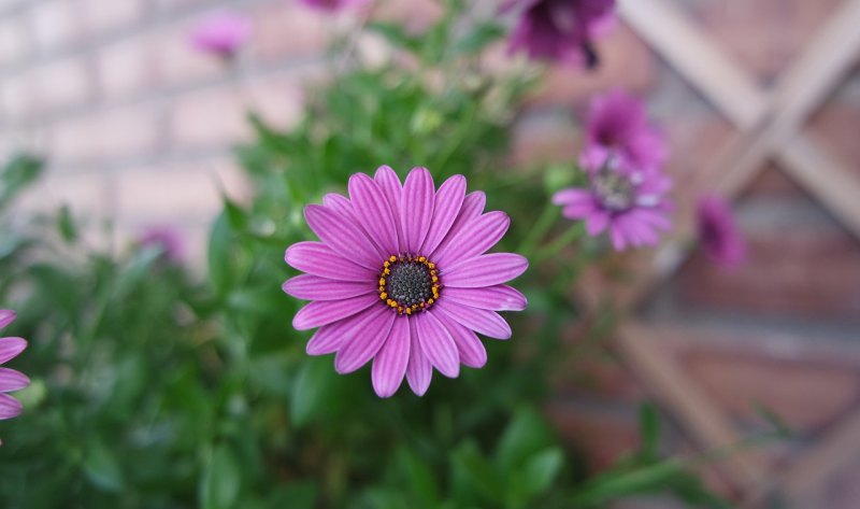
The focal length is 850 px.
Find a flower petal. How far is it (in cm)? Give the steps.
Position in the image: (326, 263)
Opposite edges: (287, 251), (375, 278)
Size in the image = sqrt((375 - 287)**2 + (278 - 251)**2) = 92 px
True size ~ 2.4 cm
Depth = focal length * true size / size in the image = 850 * 2.4 / 92 = 22.2 cm
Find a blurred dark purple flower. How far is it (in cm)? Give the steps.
Position in the image: (619, 201)
Opposite edges: (556, 193), (667, 212)
Size in the image = sqrt((667 - 556)**2 + (212 - 193)**2) = 113 px
True size ~ 3.8 cm
Depth = focal length * true size / size in the image = 850 * 3.8 / 113 = 28.6 cm
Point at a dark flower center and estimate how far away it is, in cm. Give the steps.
Position in the image: (409, 283)
Opposite edges: (380, 276), (438, 291)
Size in the image = sqrt((438 - 380)**2 + (291 - 276)**2) = 60 px
True size ~ 1.6 cm
Depth = focal length * true size / size in the image = 850 * 1.6 / 60 = 22.7 cm
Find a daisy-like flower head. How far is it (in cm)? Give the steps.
Position in the image: (403, 278)
Opposite edges: (285, 282), (526, 267)
Size in the image = sqrt((526 - 285)**2 + (282 - 267)**2) = 241 px
True size ~ 6.2 cm
Depth = focal length * true size / size in the image = 850 * 6.2 / 241 = 21.9 cm
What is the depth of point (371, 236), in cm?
22.0
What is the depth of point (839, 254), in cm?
41.2
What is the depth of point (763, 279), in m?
0.44
